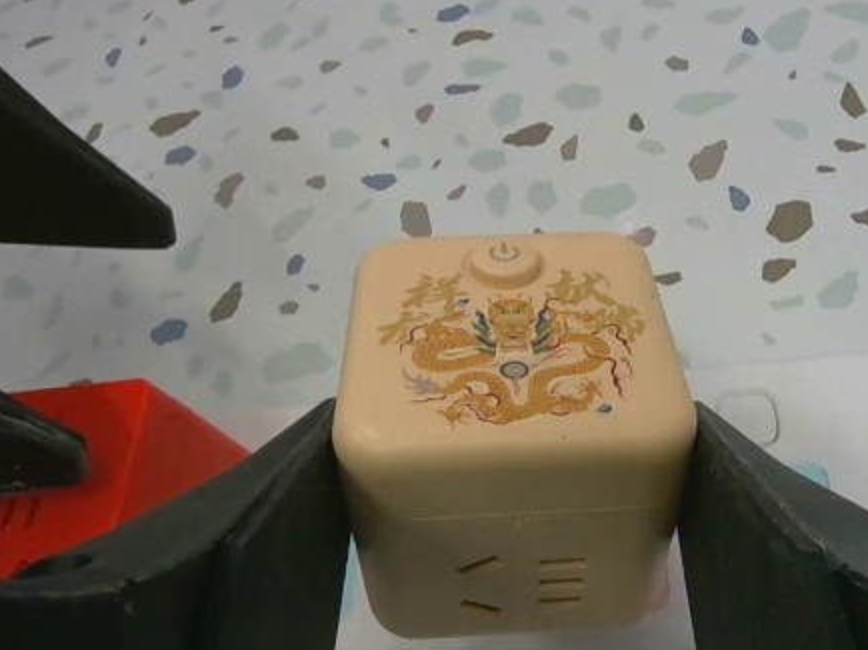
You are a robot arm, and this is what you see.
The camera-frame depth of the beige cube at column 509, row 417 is 11.7 centimeters.
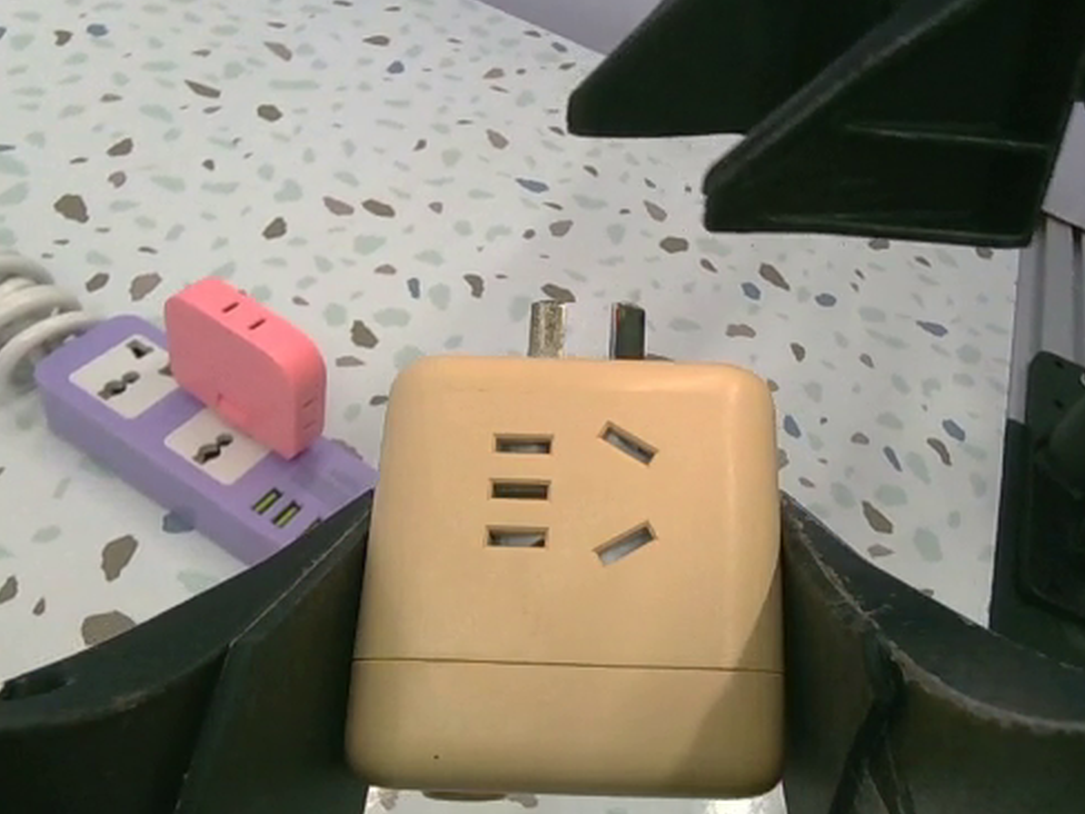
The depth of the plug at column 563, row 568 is 11.1 centimeters.
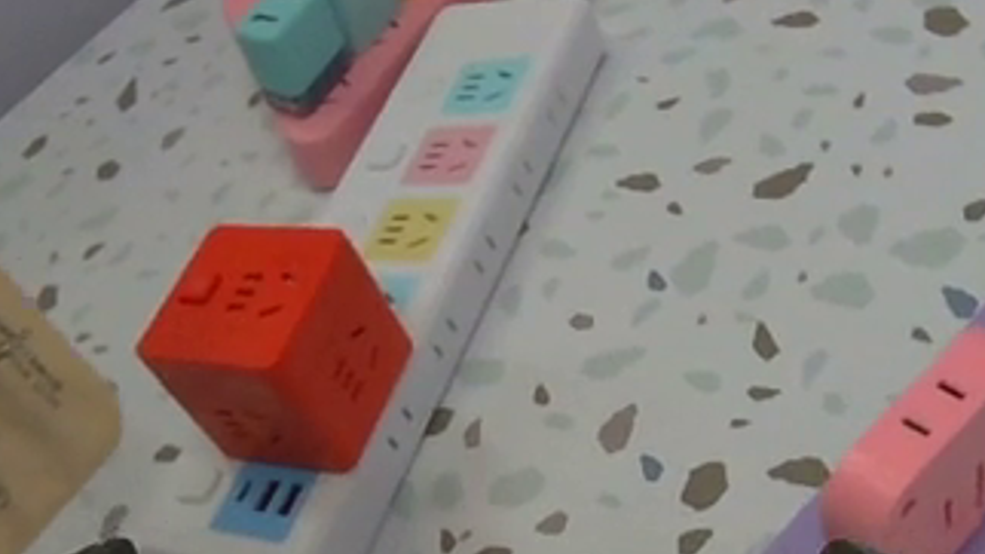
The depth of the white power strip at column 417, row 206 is 48.1 centimeters.
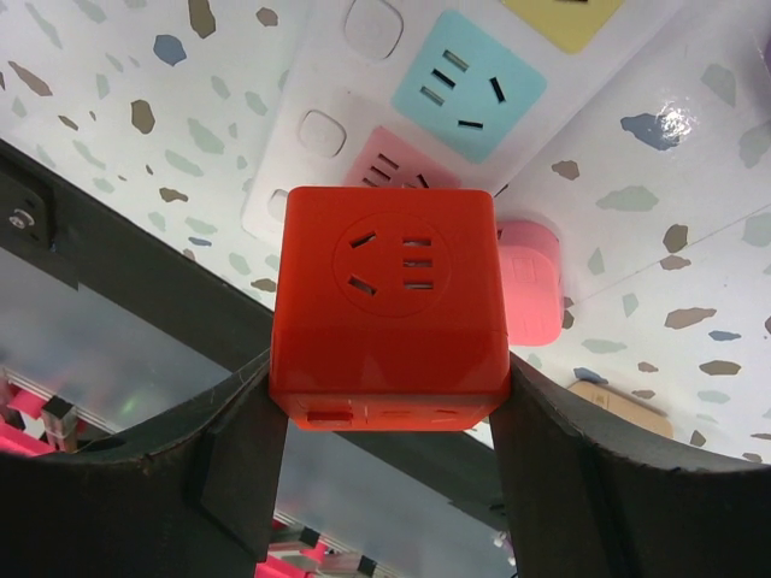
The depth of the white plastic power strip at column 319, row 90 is 14.9 centimeters.
